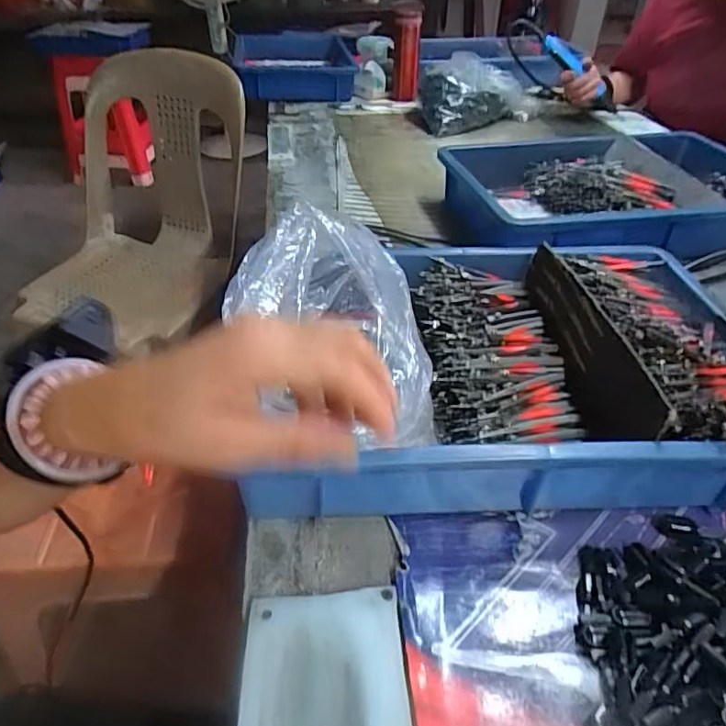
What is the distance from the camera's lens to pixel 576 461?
359mm

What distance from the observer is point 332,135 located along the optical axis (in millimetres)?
1104

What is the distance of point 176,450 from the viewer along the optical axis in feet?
0.768

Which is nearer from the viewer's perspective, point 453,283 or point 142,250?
point 453,283

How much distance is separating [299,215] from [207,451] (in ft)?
0.895

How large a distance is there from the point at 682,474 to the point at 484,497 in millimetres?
135

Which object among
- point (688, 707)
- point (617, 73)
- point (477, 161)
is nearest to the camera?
point (688, 707)

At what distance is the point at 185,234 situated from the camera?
125.8 centimetres

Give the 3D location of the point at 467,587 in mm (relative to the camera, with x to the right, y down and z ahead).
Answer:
(69, 149, 368)

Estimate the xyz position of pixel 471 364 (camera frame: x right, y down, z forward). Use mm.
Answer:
(88, 1, 450)

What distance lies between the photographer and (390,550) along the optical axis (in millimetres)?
388

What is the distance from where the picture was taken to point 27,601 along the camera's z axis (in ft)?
2.018

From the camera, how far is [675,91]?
44.87 inches

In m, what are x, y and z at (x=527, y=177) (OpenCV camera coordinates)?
(0.251, -0.283, 0.843)

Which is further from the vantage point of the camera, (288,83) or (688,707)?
(288,83)

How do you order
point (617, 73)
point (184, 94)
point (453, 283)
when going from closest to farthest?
point (453, 283) < point (184, 94) < point (617, 73)

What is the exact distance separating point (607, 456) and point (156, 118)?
1.204 meters

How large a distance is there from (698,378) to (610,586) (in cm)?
17.1

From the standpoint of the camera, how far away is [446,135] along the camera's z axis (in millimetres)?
1124

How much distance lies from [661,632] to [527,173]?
68.4cm

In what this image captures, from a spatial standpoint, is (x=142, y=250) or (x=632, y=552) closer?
(x=632, y=552)

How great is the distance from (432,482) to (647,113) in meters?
1.138

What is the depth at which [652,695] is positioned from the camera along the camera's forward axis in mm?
305
